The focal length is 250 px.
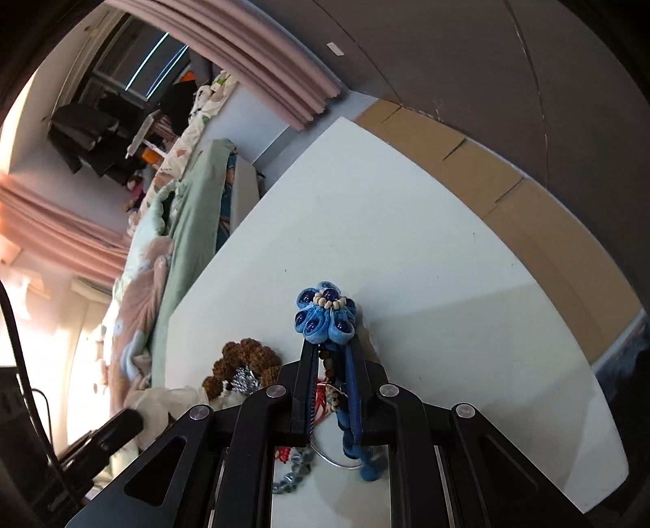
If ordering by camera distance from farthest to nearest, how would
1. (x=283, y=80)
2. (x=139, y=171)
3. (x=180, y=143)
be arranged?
(x=139, y=171), (x=180, y=143), (x=283, y=80)

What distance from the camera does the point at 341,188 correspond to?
191mm

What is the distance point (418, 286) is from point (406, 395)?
0.061 meters

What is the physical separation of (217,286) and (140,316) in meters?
0.403

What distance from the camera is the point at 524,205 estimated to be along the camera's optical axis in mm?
450

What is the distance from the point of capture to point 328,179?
210 mm

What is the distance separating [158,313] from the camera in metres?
0.513

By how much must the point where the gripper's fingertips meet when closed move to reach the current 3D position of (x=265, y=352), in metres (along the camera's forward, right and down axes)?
(0.033, -0.044, 0.013)

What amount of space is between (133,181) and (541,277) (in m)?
2.997

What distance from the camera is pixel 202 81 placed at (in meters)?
1.180

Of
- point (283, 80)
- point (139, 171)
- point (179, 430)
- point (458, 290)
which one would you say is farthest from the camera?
point (139, 171)

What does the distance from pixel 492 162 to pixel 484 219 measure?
0.200 m

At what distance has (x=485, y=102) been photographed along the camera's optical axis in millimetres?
395

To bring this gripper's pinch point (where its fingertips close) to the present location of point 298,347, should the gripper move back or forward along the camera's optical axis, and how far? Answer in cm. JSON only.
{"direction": "forward", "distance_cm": 3.4}

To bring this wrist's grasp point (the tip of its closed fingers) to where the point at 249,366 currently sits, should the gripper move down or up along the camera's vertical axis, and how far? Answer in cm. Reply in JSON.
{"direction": "down", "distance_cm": 2.6}

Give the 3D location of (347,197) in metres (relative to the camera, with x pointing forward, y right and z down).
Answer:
(0.183, 0.015, -0.063)

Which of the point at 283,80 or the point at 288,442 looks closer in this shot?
the point at 288,442

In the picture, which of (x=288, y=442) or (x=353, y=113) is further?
(x=353, y=113)

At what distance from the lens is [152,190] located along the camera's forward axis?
1.417 meters

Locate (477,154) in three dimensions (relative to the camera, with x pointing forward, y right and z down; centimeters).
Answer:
(58.0, 44.1, -37.2)

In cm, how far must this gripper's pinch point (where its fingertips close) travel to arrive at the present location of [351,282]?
4.3

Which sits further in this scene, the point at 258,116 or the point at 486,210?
the point at 258,116

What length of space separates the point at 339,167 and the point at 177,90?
2.109m

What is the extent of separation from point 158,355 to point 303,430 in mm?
492

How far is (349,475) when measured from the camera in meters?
0.102

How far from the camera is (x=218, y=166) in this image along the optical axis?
1034mm

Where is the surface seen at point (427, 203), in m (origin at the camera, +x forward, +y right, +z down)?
(0.131, 0.057, -0.044)
